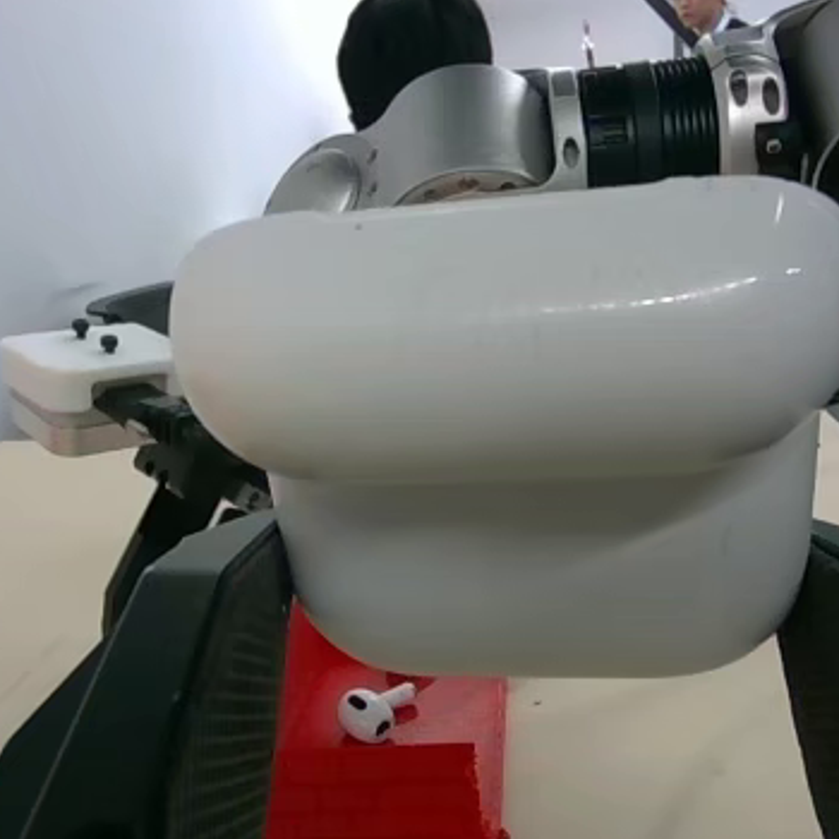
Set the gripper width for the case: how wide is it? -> 4.6 cm
